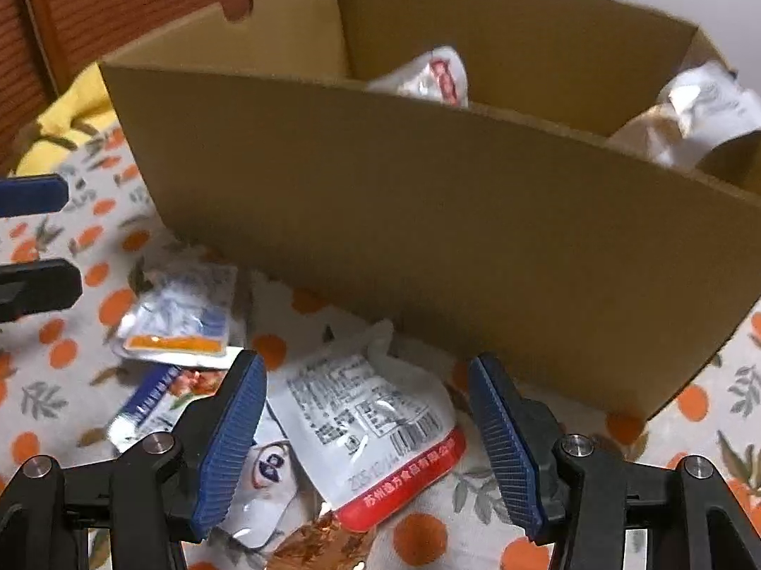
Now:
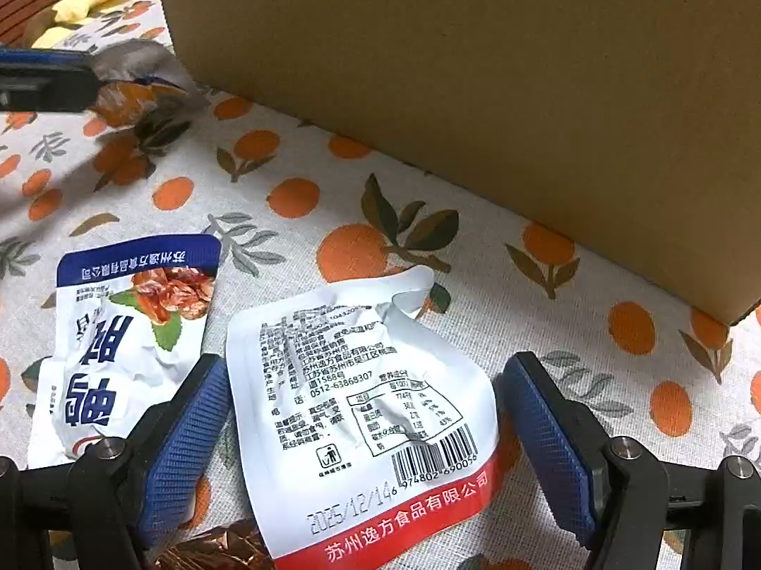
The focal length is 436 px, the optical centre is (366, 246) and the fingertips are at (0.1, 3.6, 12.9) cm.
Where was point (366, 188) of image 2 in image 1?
[323, 339]
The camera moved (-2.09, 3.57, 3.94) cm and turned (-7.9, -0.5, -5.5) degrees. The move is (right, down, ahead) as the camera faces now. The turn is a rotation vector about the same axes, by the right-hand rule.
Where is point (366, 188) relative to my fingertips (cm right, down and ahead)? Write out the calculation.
In image 1: (323, 339)
Lens distortion: small
With the camera's turn undone = (323, 339) rotated by (7.9, 0.5, 5.5) degrees = (322, 273)
Shift in y = 273 − 188 = 85 px
Pixels from centre = 273 − 246 = 27 px
Depth = (focal length × move down − pixels from centre × move ahead) ÷ shift = (436 × 3.57 − 27 × 3.94) ÷ 85 = (1556.52 − 106.38) ÷ 85 = 1450.14 ÷ 85 = 17.1 cm
Right of the camera = (x − centre x) × depth ÷ focal length = (366 − 366) × 17.1 ÷ 436 = 0.0 cm
Down from the camera = (y − centre y) × depth ÷ focal length = (188 − 246) × 17.1 ÷ 436 = -2.3 cm
Offset = (right, down, depth) − fingertips = (0.0, -2.3, 17.1) − (0.1, 3.6, 12.9) = (-0.1, -5.9, 4.2) cm
Between the fingers? no
